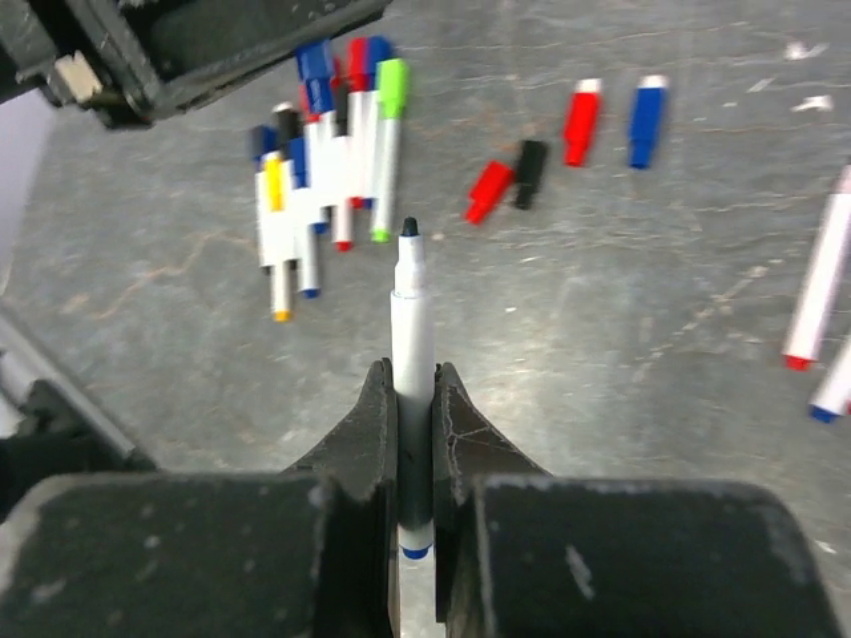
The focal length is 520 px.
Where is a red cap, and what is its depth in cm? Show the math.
Position in the image: (495, 180)
Edges: (468, 221), (504, 167)
Size in pixels = sqrt((504 - 468)**2 + (221 - 167)**2) = 65 px
True size ~ 3.3 cm
Depth = focal length * true size / size in pixels = 520 * 3.3 / 65 = 26.4 cm
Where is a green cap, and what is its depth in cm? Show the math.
Position in the image: (391, 69)
Edges: (393, 59), (393, 118)
Size in pixels = 118 - 59 = 59 px
True size ~ 3.5 cm
Depth = focal length * true size / size in pixels = 520 * 3.5 / 59 = 30.8 cm
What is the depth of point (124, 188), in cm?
44.1
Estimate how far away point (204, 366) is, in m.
0.374
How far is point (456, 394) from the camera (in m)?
0.116
